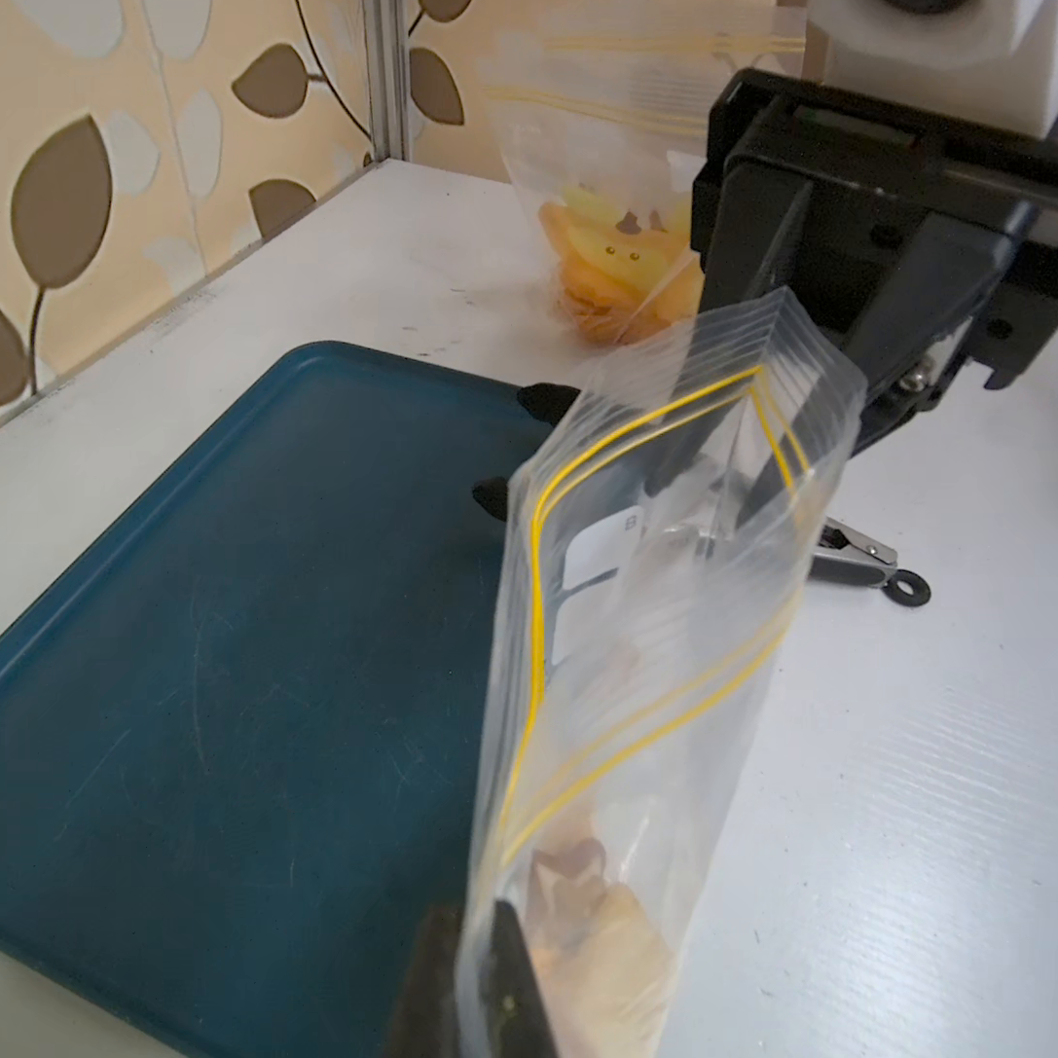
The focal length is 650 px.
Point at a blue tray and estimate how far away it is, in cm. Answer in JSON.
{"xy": [178, 796], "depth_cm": 27.6}
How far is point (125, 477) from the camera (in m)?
0.404
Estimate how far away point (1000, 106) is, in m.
0.161
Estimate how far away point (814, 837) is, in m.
0.276
